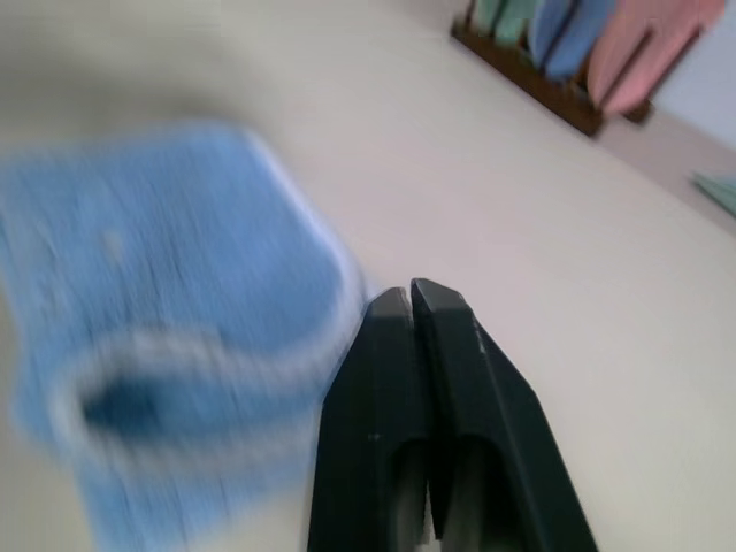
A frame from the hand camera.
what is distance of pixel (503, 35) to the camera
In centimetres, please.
Roughly 45.5 cm.
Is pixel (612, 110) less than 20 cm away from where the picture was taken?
Nope.
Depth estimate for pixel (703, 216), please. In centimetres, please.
37.6 cm from the camera.
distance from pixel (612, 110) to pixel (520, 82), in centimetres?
Straight line: 9.4 cm.
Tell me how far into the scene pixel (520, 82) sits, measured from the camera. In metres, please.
Roughly 0.463 m from the viewpoint.
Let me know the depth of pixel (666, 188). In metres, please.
Depth: 0.396 m.
